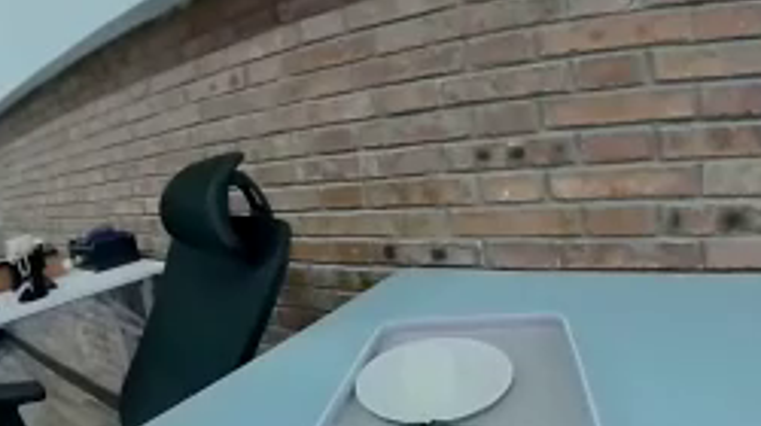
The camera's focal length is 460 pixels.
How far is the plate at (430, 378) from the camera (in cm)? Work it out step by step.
True size ≈ 15.3 cm
Opposite edges: (357, 380), (509, 380)
Size in pixels = 509 − 357 = 152 px
Depth = focal length × true size ÷ size in pixels = 460 × 15.3 ÷ 152 = 46.3 cm
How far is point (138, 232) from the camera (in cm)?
135.9
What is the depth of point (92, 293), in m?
1.008
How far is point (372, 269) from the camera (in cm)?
94.5
